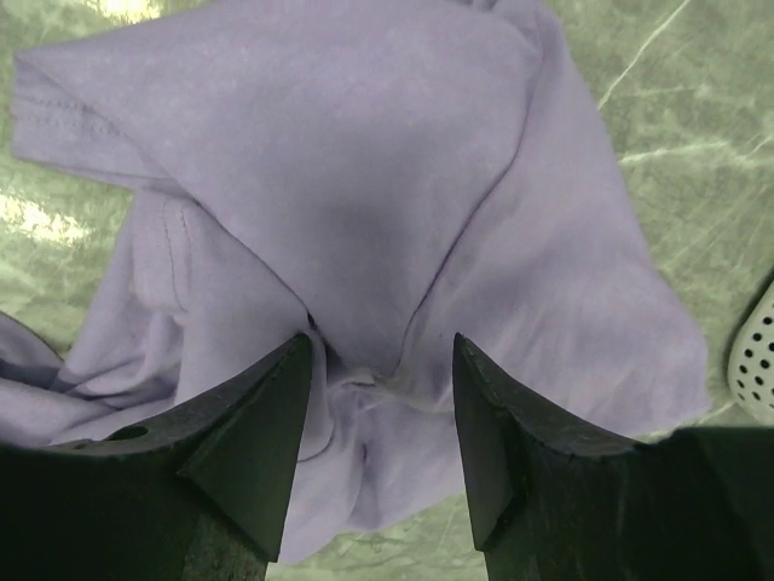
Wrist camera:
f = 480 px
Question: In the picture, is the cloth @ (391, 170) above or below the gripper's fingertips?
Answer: above

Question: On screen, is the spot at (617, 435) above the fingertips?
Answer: no

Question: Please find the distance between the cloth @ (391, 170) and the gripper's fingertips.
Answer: about 5.5 cm

